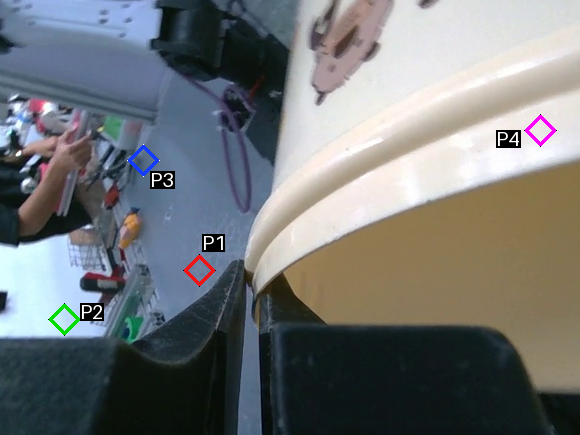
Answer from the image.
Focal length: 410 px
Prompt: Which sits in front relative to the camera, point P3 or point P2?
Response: point P3

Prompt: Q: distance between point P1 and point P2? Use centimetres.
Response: 222.8 cm

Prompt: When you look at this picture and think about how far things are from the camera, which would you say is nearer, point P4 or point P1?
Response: point P4

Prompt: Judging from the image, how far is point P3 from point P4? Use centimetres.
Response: 89.7 cm

